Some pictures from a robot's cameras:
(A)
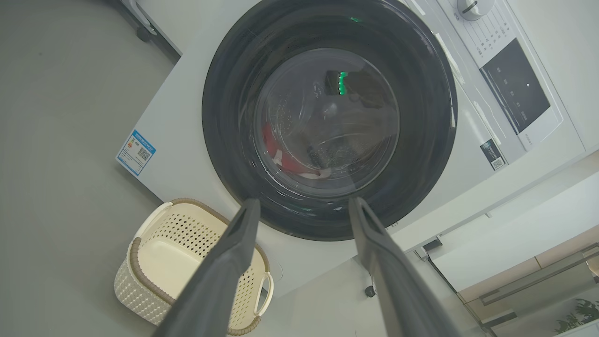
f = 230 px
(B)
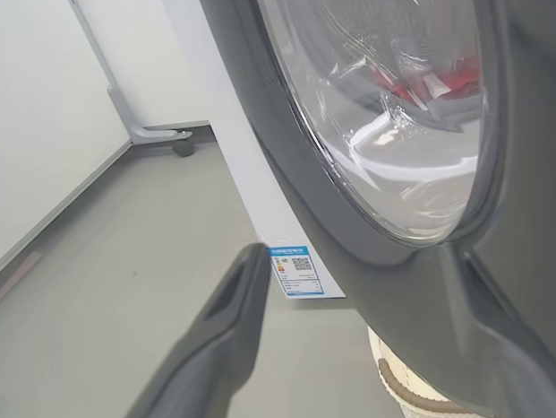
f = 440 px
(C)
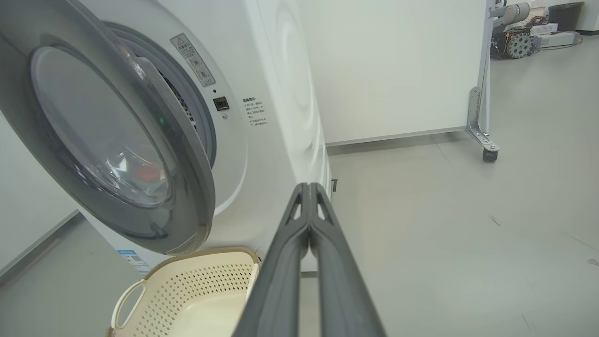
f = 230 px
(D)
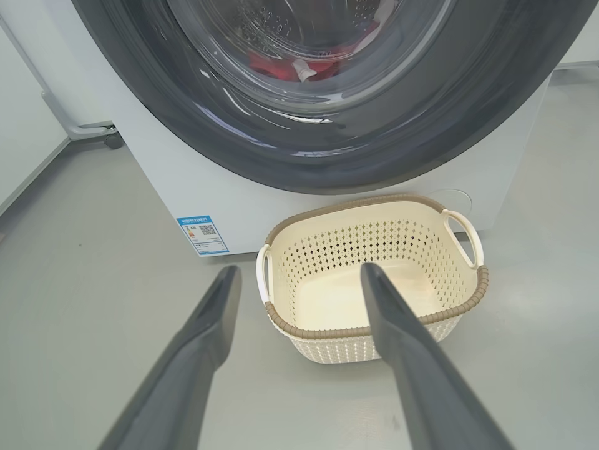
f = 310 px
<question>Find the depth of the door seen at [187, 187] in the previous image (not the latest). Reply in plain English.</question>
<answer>Looking through the camera, the door seen at [187, 187] in the previous image (not the latest) is about 29.1 cm away.</answer>
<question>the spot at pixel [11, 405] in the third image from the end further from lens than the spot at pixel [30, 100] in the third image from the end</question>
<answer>No.</answer>
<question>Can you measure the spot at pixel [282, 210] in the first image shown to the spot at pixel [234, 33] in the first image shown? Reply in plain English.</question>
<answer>A straight line from the spot at pixel [282, 210] in the first image shown to the spot at pixel [234, 33] in the first image shown would be 33.6 cm long.</answer>
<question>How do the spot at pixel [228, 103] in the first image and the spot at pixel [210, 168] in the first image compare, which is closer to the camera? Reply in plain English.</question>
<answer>Between the spot at pixel [228, 103] in the first image and the spot at pixel [210, 168] in the first image, the one closer to the camera is the spot at pixel [228, 103] in the first image.</answer>
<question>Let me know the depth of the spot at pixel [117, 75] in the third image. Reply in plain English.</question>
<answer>The camera depth at the spot at pixel [117, 75] in the third image is 23.5 cm.</answer>
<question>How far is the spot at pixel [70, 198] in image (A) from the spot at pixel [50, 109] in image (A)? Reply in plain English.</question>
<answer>The estimated distance from the spot at pixel [50, 109] in image (A) to the spot at pixel [70, 198] in image (A) is 25.5 cm.</answer>
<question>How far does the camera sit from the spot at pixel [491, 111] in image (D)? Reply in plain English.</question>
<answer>The camera depth at the spot at pixel [491, 111] in image (D) is 30.2 cm.</answer>
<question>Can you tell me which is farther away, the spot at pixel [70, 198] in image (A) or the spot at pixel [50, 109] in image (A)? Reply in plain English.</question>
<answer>Between the spot at pixel [70, 198] in image (A) and the spot at pixel [50, 109] in image (A), the greater distance from the camera belongs to the spot at pixel [50, 109] in image (A).</answer>
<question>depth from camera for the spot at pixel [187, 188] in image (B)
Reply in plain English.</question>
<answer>Measured from the camera, the spot at pixel [187, 188] in image (B) is 109.9 cm away.</answer>
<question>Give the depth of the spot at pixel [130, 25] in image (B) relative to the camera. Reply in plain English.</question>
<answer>Looking through the camera, the spot at pixel [130, 25] in image (B) is about 110.4 cm away.</answer>
